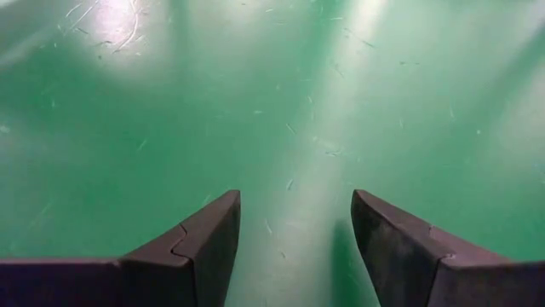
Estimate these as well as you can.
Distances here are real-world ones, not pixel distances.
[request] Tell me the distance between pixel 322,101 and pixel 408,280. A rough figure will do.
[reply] Around 11 centimetres.
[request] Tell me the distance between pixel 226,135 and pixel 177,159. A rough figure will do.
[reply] Around 3 centimetres.
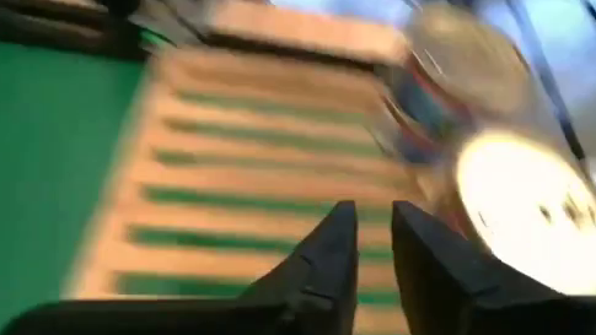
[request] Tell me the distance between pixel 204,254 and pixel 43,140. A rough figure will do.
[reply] Around 32 centimetres.
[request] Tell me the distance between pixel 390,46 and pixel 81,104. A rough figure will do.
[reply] Around 45 centimetres.
